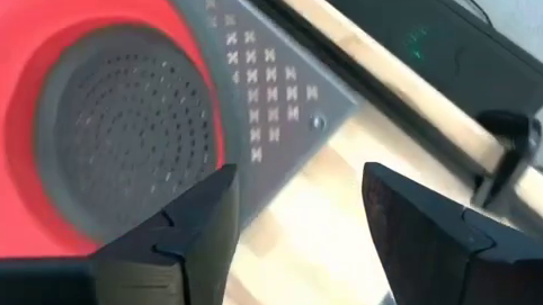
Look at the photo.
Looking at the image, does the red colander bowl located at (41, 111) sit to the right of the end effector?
No
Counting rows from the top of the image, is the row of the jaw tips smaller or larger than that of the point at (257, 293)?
Smaller
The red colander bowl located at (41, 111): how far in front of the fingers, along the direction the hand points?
~12.5 cm
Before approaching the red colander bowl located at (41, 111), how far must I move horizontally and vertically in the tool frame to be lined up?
16.1 cm to the left, then 2.1 cm down
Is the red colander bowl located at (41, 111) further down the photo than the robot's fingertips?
No
